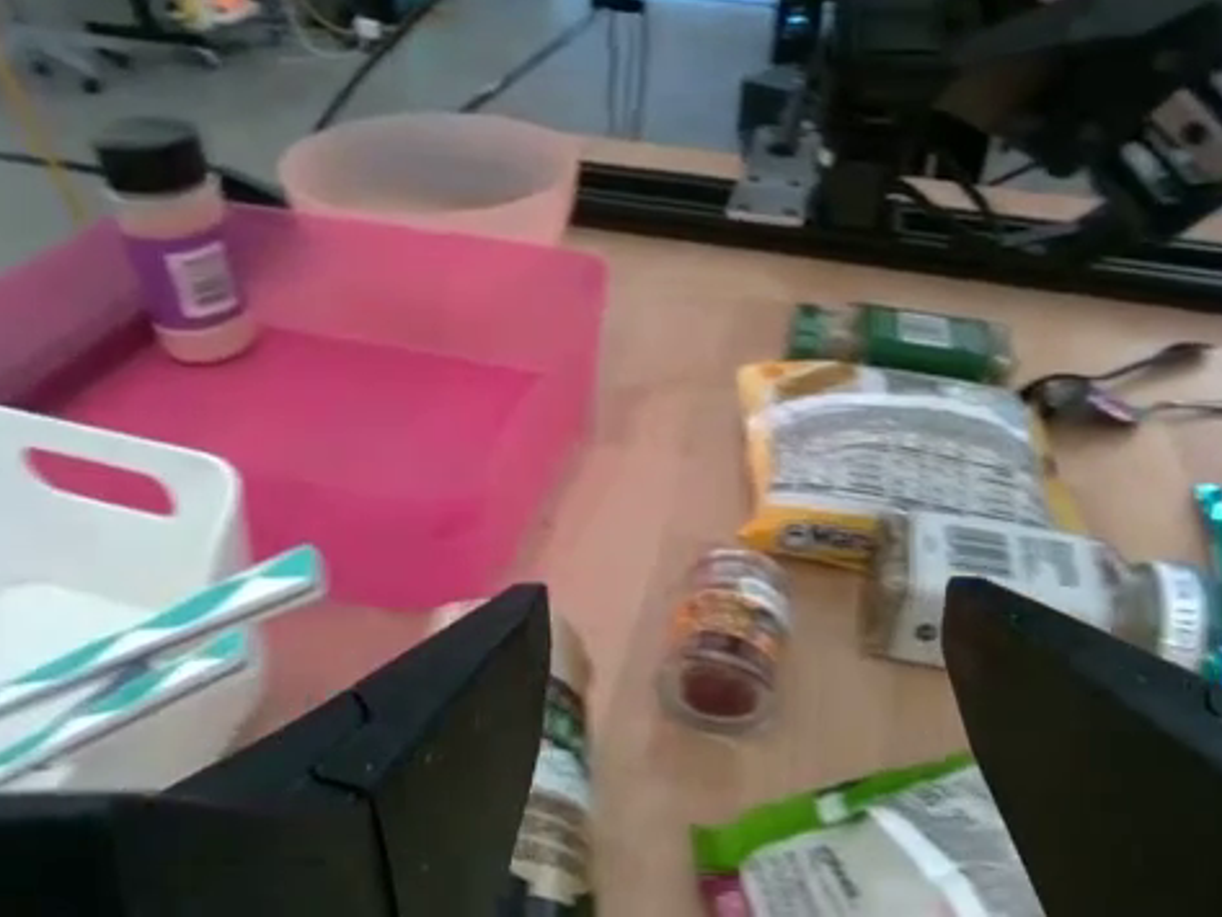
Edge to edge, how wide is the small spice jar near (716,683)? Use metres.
Roughly 0.035 m
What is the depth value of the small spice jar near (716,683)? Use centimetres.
Roughly 26.7 cm
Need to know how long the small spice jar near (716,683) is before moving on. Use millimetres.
Roughly 61 mm
